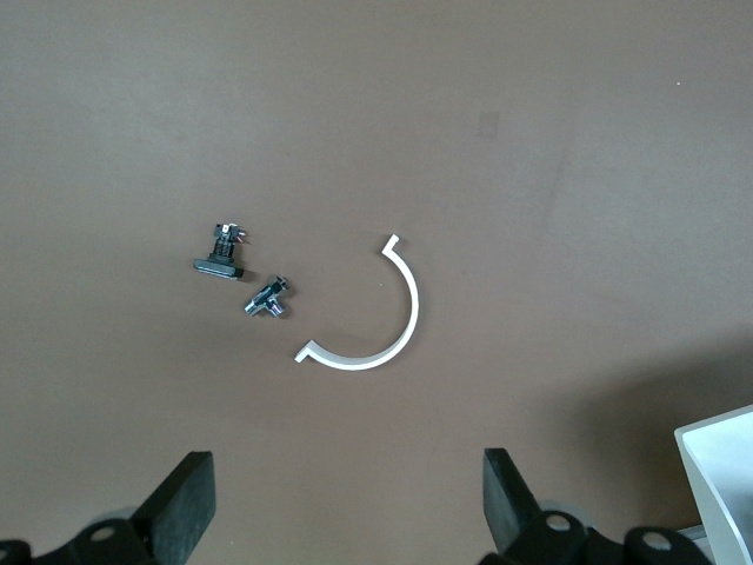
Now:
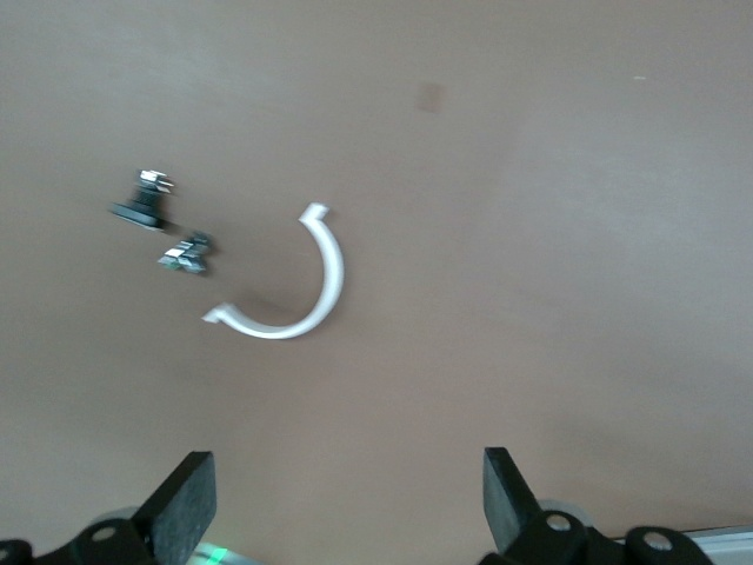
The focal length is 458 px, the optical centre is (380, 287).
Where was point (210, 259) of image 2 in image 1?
[290, 301]
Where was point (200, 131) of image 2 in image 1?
[271, 180]
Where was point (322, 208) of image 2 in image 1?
[396, 238]
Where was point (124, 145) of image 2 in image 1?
[197, 202]
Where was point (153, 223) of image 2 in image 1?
[232, 273]
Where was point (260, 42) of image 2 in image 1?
[322, 92]
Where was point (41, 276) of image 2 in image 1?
[123, 338]
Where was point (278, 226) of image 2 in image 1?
[354, 261]
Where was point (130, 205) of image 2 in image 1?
[209, 258]
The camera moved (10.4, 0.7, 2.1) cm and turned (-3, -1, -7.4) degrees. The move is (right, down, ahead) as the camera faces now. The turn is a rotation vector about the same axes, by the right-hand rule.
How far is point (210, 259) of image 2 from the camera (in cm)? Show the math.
In image 1: (290, 301)
Lens distortion: small
With the camera's turn undone = (290, 301) rotated by (3, 1, 7.4) degrees = (299, 266)
Disparity in x = 299 − 210 = 89 px
Pixels from centre = 299 − 380 = -81 px
Depth = (focal length × move right − pixels from centre × move ahead) ÷ disparity = (458 × 10.4 − (-81) × 2.1) ÷ 89 = (4763.2 − (-170.1)) ÷ 89 = 4933.3 ÷ 89 = 55.4 cm
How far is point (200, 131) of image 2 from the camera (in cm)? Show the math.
In image 1: (271, 180)
Lens distortion: small
With the camera's turn undone = (271, 180) rotated by (3, 1, 7.4) degrees = (294, 142)
Disparity in x = 294 − 200 = 94 px
Pixels from centre = 294 − 380 = -86 px
Depth = (focal length × move right − pixels from centre × move ahead) ÷ disparity = (458 × 10.4 − (-86) × 2.1) ÷ 94 = (4763.2 − (-180.6)) ÷ 94 = 4943.8 ÷ 94 = 52.6 cm
